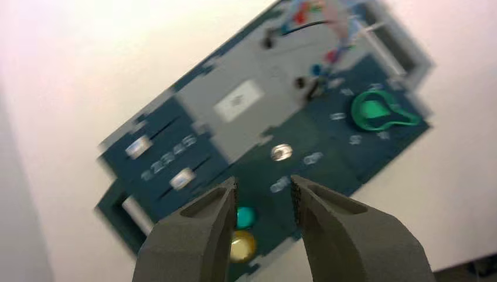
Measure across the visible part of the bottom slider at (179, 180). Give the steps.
True span: about 2.6 cm
Edge pixels: (172, 187), (191, 171)
Span in the image = sqrt((191 - 172)^2 + (187 - 171)^2) = 25 px
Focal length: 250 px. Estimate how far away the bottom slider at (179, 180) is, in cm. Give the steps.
Distance = focal length * true span / span in the image = 250 * 2.6 / 25 = 26.0 cm
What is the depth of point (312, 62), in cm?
28.1
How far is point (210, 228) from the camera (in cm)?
7.9
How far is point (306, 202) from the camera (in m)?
0.11
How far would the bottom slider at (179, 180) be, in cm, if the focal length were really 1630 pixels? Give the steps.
Distance = focal length * true span / span in the image = 1630 * 2.6 / 25 = 169.5 cm
